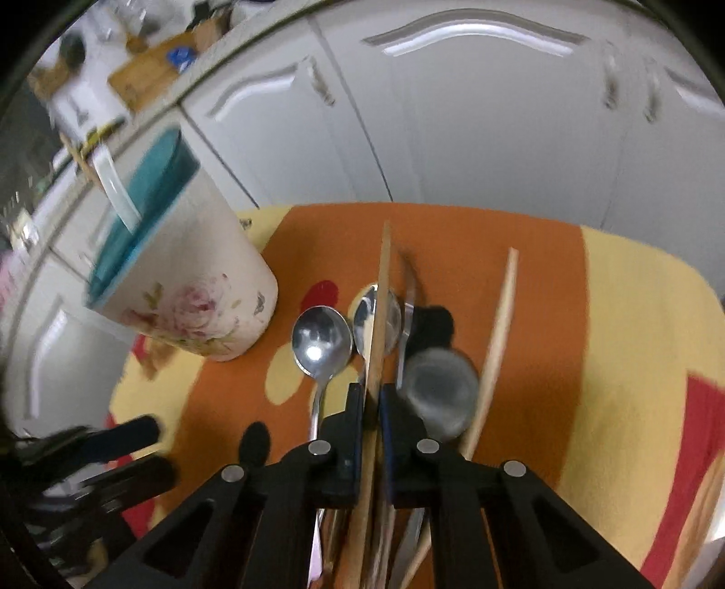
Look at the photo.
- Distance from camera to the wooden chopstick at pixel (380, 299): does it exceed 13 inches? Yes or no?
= no
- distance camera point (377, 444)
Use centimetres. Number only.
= 10.9
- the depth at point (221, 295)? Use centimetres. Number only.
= 15.1
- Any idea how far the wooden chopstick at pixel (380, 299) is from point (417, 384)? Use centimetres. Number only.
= 4.7
